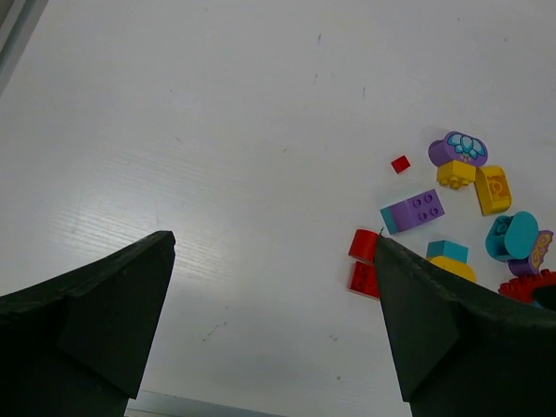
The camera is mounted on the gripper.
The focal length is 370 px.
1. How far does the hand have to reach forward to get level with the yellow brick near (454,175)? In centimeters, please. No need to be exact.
22 cm
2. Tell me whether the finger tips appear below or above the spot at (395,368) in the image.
Above
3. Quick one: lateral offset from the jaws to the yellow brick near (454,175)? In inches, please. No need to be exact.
Right 8 in
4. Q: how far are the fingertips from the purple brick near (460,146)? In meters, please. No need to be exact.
0.37 m
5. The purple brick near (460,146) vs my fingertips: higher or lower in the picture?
Higher
